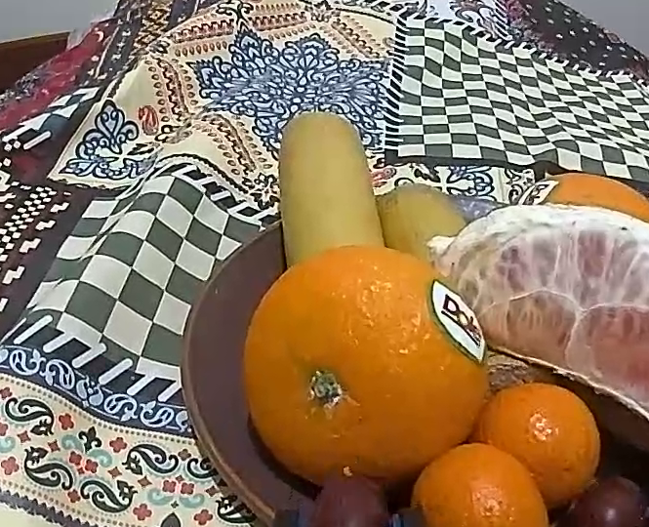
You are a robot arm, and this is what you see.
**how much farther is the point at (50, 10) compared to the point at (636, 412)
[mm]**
1072mm.

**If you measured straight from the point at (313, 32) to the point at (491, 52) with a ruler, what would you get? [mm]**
134mm.

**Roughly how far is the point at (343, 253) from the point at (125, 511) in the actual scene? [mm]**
90mm.

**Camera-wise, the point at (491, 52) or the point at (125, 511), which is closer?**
The point at (125, 511).

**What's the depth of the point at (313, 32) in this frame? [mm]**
401mm.

